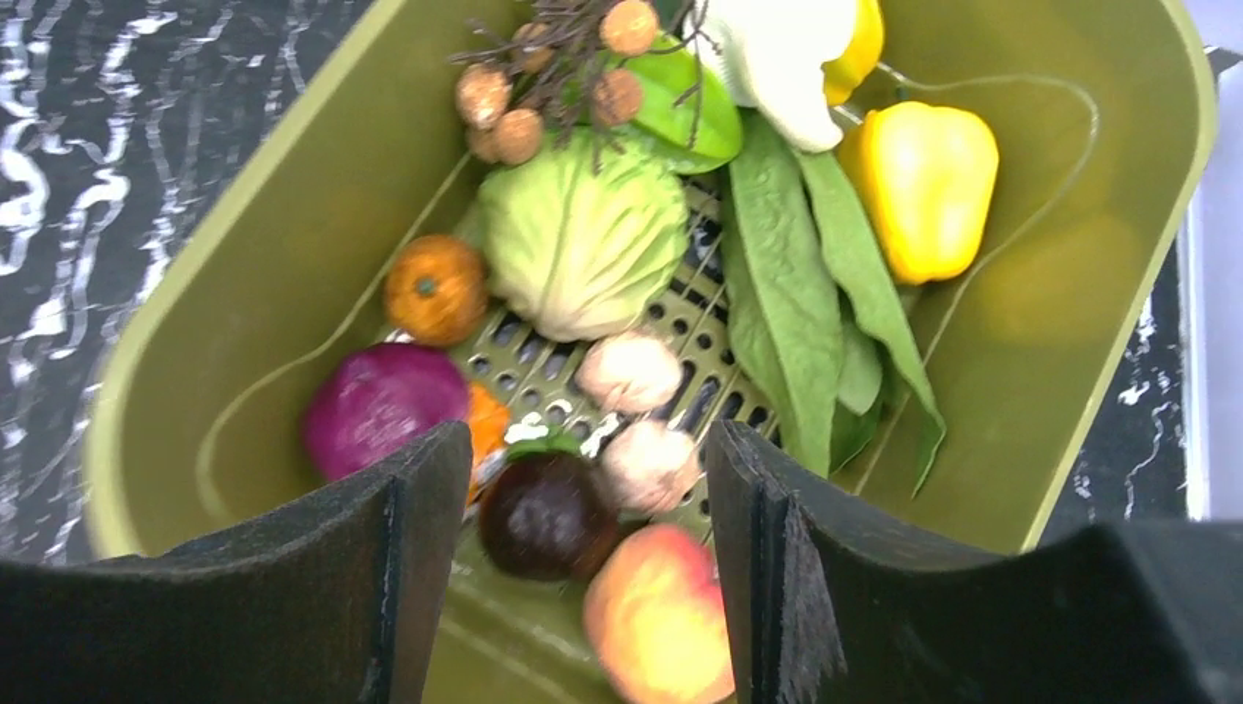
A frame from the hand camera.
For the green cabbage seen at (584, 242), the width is 0.095 metres.
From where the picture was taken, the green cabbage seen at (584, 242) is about 0.265 metres away.
